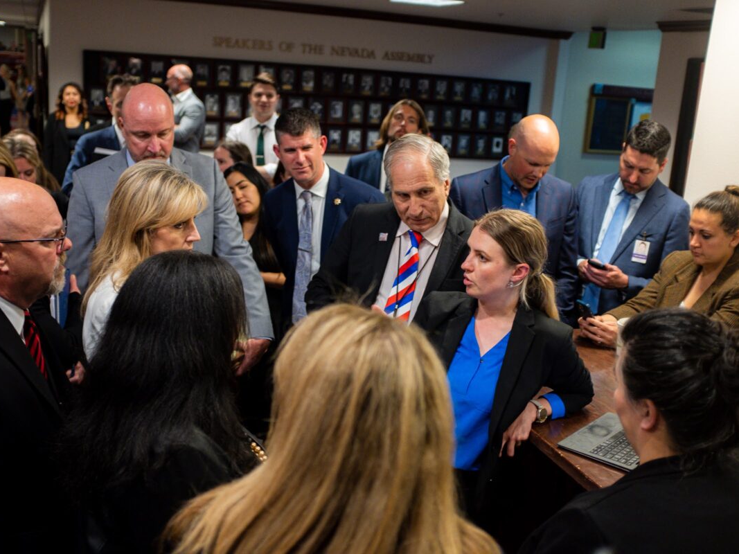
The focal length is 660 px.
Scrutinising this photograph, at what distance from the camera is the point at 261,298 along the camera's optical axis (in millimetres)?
2942

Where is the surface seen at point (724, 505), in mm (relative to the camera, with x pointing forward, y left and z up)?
(1265, -669, -430)

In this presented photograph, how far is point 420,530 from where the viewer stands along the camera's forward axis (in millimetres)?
932

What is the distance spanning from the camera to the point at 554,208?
3.46 metres

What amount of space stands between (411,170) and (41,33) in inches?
413

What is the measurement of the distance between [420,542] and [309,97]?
8.04 metres

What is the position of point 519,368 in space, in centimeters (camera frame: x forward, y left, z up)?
(223, -50, -30)

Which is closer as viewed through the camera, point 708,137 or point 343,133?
point 708,137

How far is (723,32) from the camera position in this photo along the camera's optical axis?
3242 millimetres

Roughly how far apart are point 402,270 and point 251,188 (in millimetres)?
1429

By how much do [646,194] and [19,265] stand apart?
3.19 metres

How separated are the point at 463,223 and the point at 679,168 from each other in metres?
6.44

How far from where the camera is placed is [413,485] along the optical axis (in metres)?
0.92

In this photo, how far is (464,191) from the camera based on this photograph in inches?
139

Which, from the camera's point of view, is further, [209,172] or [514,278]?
[209,172]

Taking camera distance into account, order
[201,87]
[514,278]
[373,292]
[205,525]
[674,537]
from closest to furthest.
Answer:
[205,525]
[674,537]
[514,278]
[373,292]
[201,87]

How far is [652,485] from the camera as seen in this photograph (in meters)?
1.29

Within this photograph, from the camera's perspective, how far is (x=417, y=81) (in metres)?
8.90

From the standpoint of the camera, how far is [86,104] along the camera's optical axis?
7.47 meters

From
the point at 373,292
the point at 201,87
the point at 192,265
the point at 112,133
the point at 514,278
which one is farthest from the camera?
the point at 201,87

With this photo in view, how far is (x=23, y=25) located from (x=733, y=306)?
51.4 feet

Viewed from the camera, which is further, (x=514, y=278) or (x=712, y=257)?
(x=712, y=257)

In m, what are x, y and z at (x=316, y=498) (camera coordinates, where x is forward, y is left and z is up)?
(0.91, 0.07, -0.30)
